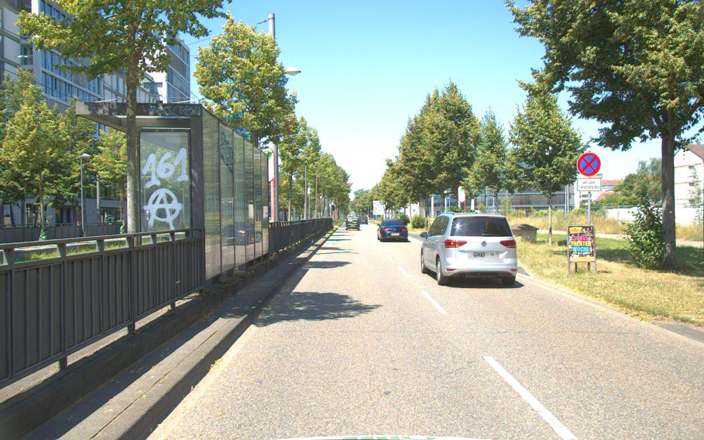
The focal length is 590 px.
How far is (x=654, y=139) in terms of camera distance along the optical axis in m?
18.0

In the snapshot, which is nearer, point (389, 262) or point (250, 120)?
point (250, 120)

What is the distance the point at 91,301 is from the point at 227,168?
6007mm

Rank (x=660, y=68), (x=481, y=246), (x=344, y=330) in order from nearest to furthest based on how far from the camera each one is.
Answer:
1. (x=344, y=330)
2. (x=481, y=246)
3. (x=660, y=68)

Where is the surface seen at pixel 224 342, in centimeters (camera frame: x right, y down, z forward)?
(-152, 138, 677)

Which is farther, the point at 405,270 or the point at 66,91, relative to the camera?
the point at 66,91

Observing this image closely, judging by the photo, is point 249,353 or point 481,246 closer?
point 249,353

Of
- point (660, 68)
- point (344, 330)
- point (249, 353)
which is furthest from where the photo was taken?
point (660, 68)

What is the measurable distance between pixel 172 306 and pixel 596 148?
1919 centimetres

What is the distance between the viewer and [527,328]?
842 centimetres

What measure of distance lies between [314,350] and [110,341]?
2358 mm

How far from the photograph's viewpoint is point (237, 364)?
20.7ft

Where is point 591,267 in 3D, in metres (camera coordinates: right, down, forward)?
(6.83, 1.42, 17.26)

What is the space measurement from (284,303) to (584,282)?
22.9 feet

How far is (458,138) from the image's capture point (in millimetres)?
47155

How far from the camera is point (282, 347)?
7208mm

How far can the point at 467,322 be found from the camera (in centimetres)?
894

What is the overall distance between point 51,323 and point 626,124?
64.9 feet

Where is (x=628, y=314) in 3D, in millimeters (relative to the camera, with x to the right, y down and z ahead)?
(4448, 1538, 9739)

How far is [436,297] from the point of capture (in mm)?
11657

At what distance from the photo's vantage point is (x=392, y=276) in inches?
623

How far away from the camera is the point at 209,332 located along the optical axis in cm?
722

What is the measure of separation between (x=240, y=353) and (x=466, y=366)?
257 cm
